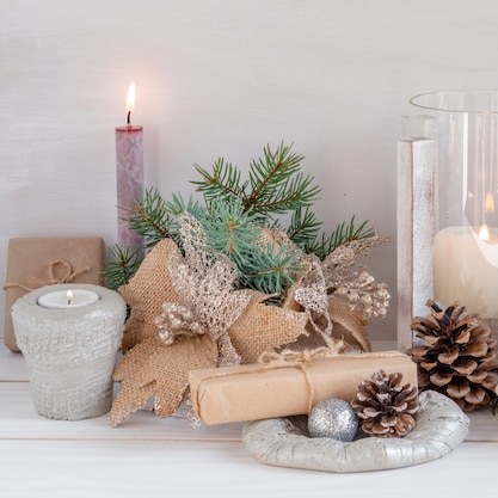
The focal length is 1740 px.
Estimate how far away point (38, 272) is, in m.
1.29
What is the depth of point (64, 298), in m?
1.15
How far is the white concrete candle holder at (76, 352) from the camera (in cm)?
114.0
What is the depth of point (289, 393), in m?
1.12
